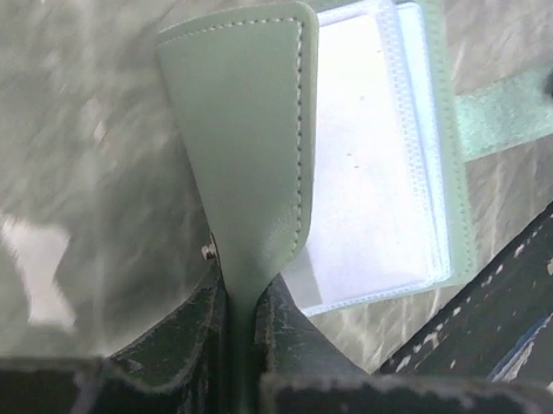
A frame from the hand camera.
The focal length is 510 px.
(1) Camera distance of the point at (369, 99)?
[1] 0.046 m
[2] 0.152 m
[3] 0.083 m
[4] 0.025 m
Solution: [2] 0.152 m
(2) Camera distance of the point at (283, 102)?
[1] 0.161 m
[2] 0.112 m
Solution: [2] 0.112 m
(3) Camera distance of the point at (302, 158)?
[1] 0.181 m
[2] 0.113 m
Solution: [2] 0.113 m
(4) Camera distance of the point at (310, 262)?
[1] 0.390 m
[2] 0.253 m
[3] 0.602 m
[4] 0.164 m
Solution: [4] 0.164 m
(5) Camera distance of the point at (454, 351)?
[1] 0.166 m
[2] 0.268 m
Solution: [2] 0.268 m
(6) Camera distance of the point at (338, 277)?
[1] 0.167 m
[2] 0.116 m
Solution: [1] 0.167 m
